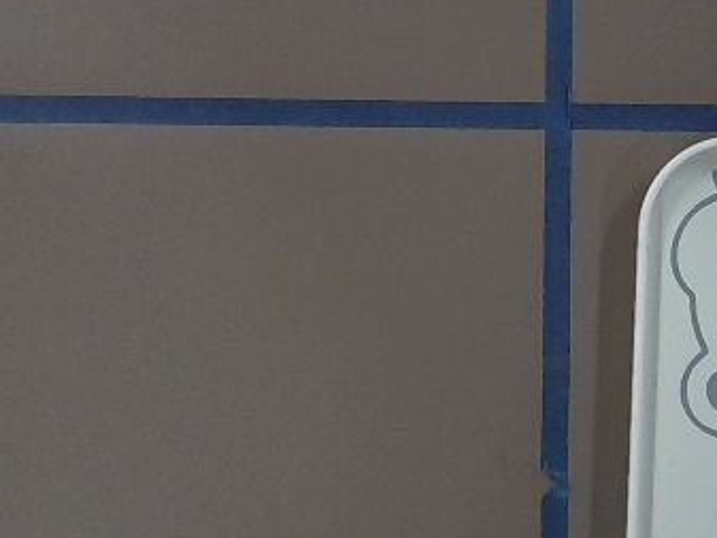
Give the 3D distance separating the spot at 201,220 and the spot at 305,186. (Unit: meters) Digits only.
0.040

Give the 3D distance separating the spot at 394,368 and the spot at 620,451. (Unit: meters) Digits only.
0.089

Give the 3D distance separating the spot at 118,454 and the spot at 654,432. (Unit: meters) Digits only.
0.196

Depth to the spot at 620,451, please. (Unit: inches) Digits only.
14.1

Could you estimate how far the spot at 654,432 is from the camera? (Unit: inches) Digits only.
14.0

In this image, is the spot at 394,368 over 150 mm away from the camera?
yes

